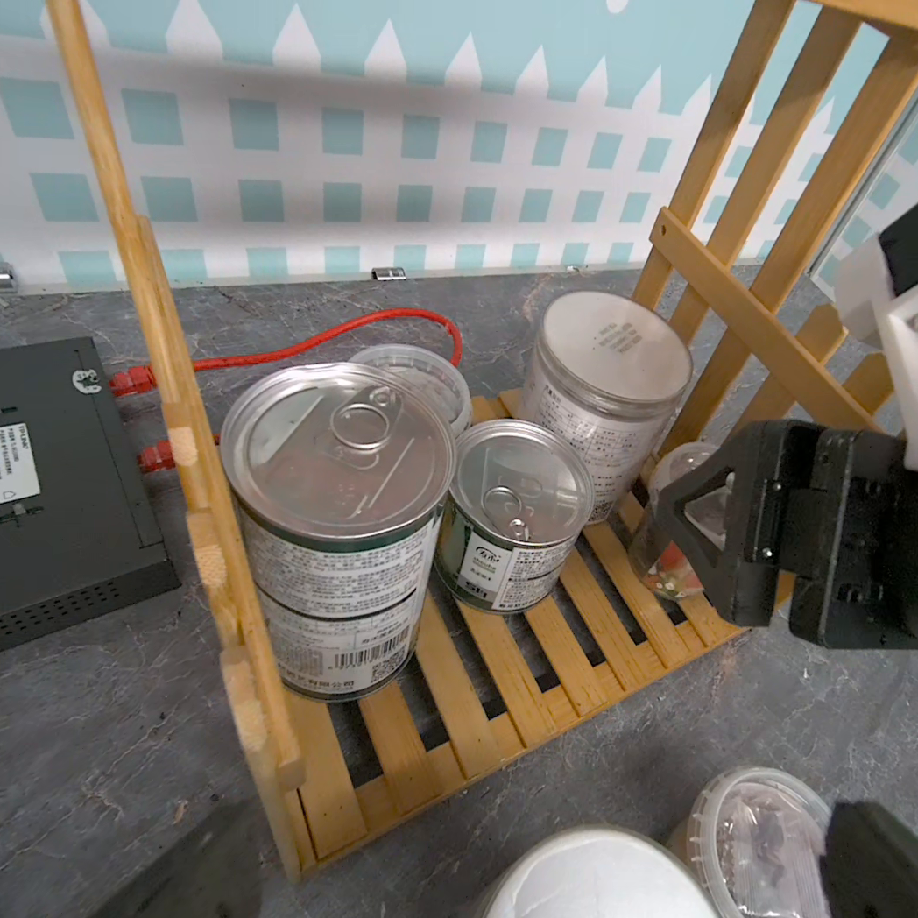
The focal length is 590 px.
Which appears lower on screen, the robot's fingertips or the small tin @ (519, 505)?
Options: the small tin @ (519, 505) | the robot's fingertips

the robot's fingertips

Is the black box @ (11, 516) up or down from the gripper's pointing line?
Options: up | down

down

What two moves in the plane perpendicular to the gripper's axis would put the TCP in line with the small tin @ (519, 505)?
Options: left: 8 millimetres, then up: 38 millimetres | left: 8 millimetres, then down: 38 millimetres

left: 8 millimetres, then down: 38 millimetres

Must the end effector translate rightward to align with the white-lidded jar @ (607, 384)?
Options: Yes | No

Yes

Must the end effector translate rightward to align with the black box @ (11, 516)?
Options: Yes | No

No

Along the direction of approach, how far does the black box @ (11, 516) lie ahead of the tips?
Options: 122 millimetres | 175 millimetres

175 millimetres

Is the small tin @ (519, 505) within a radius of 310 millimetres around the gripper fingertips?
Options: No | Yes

Yes

